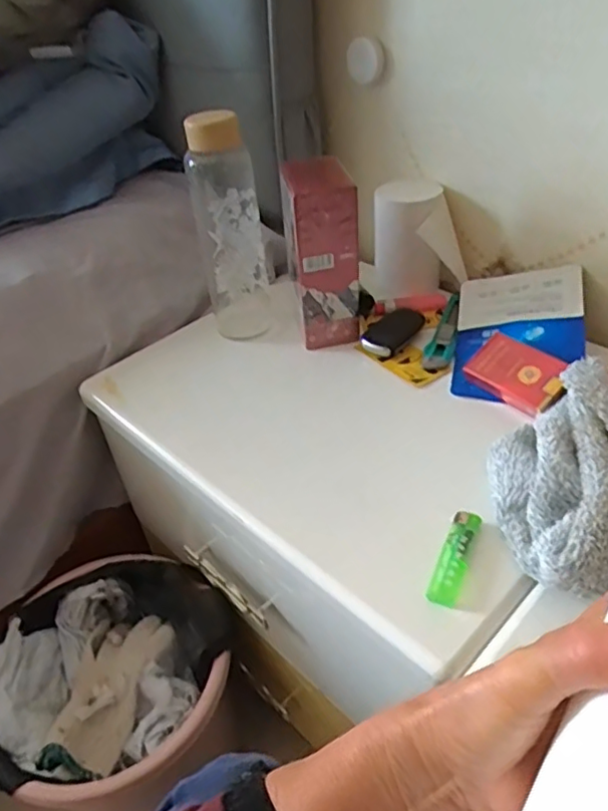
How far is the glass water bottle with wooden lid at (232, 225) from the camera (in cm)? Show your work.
Edge pixels: (207, 111), (251, 339)
Real size ~ 24.7 cm
Size in the image = sqrt((251 - 207)**2 + (339 - 111)**2) = 232 px
Focal length ~ 610 px
Depth = focal length * real size / size in the image = 610 * 24.7 / 232 = 64.9 cm
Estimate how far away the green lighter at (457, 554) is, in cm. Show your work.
Edge pixels: (469, 512), (438, 605)
Real size ~ 7.1 cm
Size in the image = sqrt((469 - 438)**2 + (605 - 512)**2) = 98 px
Depth = focal length * real size / size in the image = 610 * 7.1 / 98 = 44.2 cm
